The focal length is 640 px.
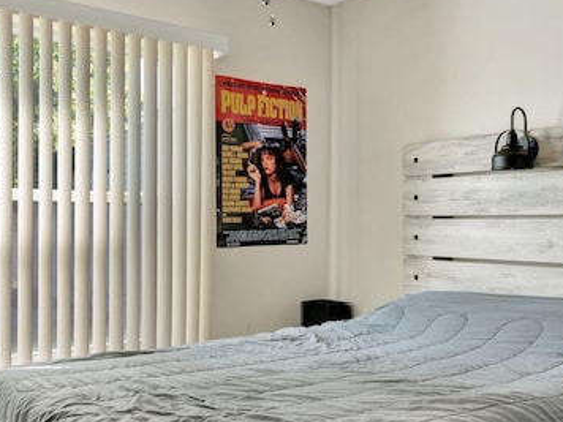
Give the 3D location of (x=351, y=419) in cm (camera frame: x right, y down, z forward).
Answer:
(16, 49, 146)

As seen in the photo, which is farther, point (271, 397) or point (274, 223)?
point (274, 223)

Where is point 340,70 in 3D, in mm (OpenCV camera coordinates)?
(373, -871, 3991)

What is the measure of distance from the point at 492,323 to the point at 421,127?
1312 mm

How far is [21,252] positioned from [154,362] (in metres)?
1.07

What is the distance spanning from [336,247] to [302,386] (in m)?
2.19

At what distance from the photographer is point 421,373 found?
6.40 ft

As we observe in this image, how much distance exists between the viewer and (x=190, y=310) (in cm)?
335

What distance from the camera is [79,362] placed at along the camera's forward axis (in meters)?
2.15

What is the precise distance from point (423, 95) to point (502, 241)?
97 cm

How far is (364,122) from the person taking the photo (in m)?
3.80

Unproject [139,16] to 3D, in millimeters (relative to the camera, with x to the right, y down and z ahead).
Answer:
(-697, -965, 3299)

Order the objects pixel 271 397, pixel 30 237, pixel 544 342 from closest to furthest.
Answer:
pixel 271 397, pixel 544 342, pixel 30 237

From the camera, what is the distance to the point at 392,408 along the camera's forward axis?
1551mm

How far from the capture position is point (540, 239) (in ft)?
8.95

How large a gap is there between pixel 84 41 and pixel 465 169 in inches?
74.3

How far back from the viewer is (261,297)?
3.70m

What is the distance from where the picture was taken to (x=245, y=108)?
363cm

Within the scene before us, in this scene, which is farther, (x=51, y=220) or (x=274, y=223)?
(x=274, y=223)

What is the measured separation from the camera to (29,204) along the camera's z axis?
114 inches

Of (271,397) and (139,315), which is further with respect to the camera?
(139,315)

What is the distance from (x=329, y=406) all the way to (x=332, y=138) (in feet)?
8.57

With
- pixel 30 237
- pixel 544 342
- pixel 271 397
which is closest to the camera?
pixel 271 397
